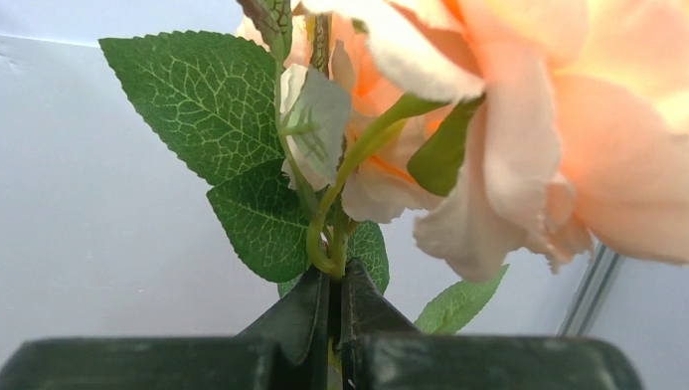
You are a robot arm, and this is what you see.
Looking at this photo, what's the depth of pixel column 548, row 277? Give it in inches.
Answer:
I'd say 27.3 inches.
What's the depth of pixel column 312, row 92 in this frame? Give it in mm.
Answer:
It's about 102 millimeters away.
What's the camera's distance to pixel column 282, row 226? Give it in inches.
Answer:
Roughly 4.8 inches from the viewpoint.
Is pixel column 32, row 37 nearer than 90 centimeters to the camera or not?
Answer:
Yes.
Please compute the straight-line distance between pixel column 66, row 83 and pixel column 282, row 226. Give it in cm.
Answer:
It's about 53.7 centimeters.
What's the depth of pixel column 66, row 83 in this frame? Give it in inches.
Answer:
I'd estimate 20.7 inches.
